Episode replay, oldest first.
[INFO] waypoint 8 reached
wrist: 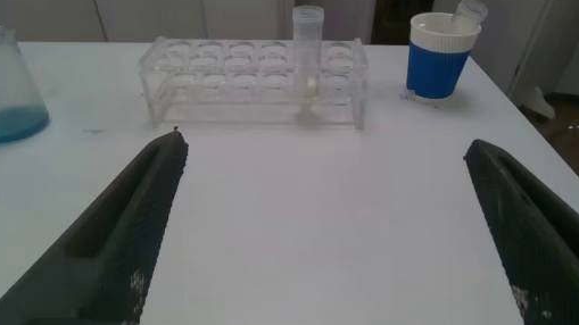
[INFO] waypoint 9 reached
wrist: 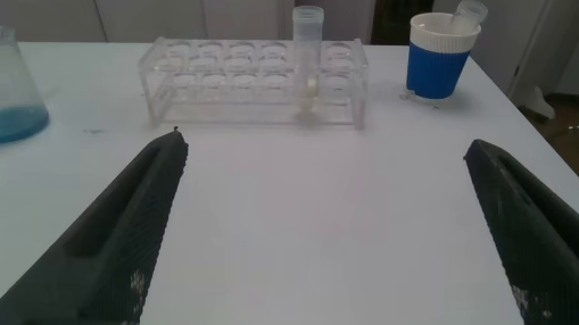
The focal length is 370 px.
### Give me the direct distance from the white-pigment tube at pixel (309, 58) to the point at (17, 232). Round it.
12 inches

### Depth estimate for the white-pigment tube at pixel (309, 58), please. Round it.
15 inches

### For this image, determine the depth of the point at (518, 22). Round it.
55 inches

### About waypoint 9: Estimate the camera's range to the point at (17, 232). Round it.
12 inches

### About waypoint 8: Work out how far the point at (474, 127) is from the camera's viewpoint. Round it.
16 inches

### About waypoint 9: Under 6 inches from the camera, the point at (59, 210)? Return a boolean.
false

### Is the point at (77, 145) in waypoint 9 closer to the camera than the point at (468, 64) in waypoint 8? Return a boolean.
true

